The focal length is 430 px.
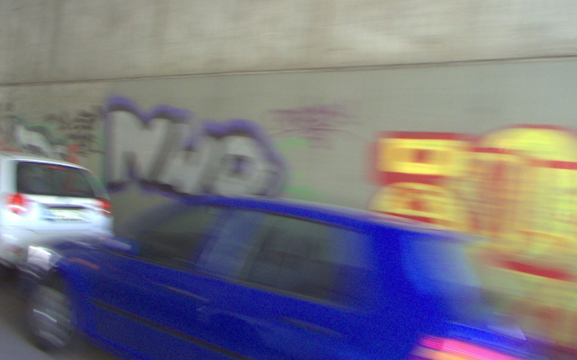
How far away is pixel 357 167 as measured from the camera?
15.0ft

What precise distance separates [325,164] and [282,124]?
75 centimetres

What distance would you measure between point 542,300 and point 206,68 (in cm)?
460

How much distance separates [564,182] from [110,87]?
247 inches

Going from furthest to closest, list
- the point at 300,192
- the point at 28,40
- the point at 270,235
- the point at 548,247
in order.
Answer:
1. the point at 28,40
2. the point at 300,192
3. the point at 548,247
4. the point at 270,235

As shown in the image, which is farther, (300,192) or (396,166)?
(300,192)

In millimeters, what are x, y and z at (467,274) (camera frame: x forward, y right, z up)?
(3075, 1280, -652)

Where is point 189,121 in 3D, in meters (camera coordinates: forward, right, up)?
(5.93, -1.35, 0.77)

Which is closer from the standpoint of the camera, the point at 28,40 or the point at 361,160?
the point at 361,160

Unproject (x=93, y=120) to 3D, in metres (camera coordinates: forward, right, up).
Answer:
(7.18, -3.19, 0.94)

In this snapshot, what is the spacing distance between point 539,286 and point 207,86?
4.41 m

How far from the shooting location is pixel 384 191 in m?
4.39

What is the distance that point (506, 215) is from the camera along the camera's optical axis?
12.4ft

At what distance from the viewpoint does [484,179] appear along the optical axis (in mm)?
3885

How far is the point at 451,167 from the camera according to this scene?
4.07 meters

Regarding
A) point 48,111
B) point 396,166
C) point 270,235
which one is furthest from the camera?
point 48,111

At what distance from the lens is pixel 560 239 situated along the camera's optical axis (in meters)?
3.55

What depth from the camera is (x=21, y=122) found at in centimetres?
842

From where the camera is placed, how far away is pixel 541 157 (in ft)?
12.1

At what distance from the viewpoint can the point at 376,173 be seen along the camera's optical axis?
4463 millimetres

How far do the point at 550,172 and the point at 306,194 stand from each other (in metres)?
2.38

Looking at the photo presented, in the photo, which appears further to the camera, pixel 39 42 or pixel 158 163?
pixel 39 42

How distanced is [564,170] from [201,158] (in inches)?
161
